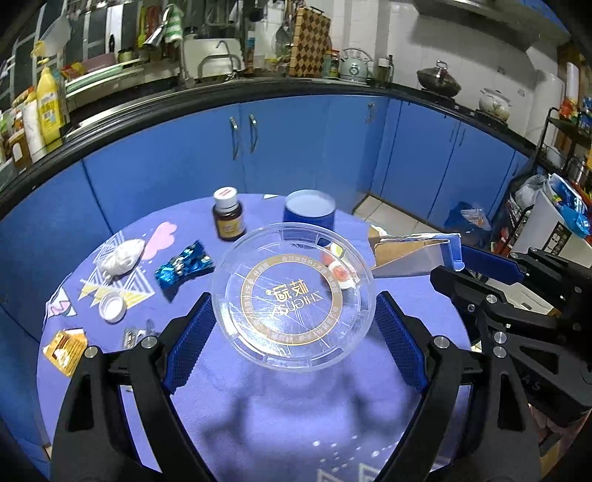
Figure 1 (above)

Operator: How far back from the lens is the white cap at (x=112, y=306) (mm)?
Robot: 207 millimetres
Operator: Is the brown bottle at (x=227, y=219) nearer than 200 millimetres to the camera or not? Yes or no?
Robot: no
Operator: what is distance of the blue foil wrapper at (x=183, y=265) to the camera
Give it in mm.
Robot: 249 millimetres
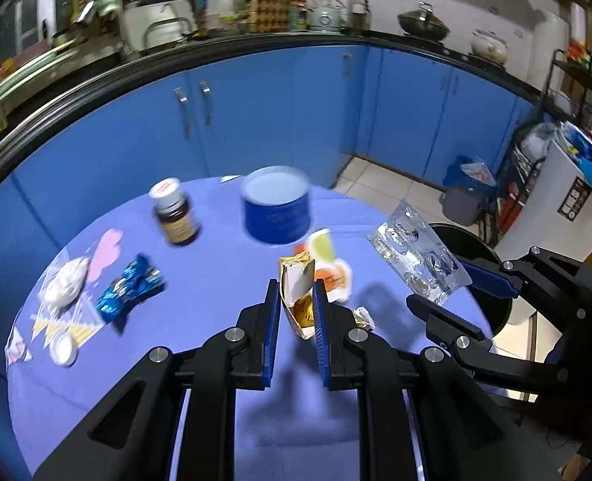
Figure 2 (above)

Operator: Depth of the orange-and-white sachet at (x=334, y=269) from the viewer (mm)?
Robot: 199 millimetres
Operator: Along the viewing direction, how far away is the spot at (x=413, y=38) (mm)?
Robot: 948 millimetres
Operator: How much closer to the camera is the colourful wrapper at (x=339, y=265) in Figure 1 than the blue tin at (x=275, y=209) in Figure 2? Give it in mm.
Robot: 99 millimetres
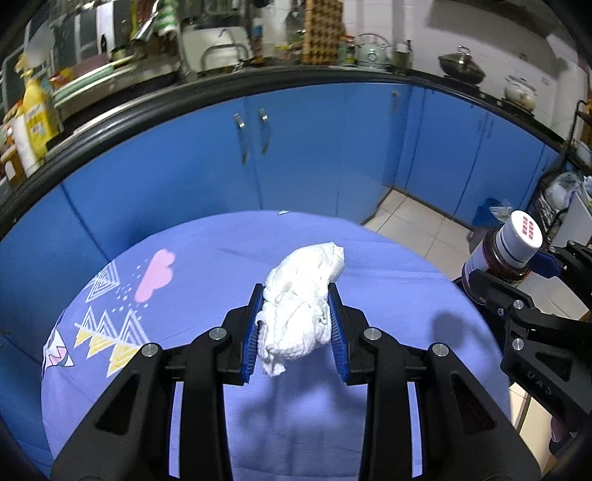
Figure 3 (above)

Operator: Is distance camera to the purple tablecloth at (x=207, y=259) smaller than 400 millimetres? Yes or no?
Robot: yes
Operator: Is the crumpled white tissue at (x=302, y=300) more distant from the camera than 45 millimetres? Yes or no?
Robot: yes
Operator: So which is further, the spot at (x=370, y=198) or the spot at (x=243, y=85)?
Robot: the spot at (x=370, y=198)
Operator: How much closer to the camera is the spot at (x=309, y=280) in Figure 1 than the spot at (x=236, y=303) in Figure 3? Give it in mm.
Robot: 99 millimetres
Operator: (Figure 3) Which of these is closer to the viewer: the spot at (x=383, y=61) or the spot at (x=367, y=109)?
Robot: the spot at (x=367, y=109)
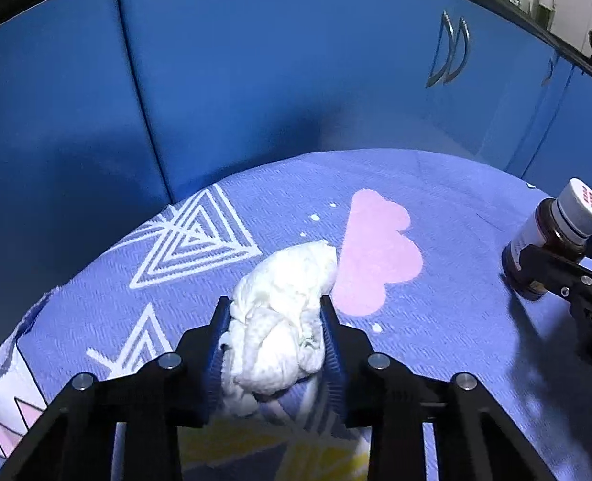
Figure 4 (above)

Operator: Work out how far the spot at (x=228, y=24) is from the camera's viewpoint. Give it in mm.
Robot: 159 millimetres
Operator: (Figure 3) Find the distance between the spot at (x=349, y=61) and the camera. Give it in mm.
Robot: 1111 millimetres
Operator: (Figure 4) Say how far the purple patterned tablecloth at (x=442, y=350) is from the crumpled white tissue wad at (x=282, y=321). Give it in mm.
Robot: 83 millimetres
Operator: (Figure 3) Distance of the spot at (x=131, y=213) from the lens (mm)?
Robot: 322 millimetres
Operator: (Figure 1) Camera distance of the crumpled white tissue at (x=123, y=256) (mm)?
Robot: 248 millimetres
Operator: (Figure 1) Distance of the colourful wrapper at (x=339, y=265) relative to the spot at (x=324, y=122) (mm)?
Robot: 752 millimetres
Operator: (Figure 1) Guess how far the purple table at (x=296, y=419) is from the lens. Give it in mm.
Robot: 152 millimetres
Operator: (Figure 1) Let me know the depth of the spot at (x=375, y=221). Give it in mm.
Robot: 1362 millimetres
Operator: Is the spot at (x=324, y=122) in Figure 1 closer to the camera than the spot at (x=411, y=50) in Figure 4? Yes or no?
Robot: no
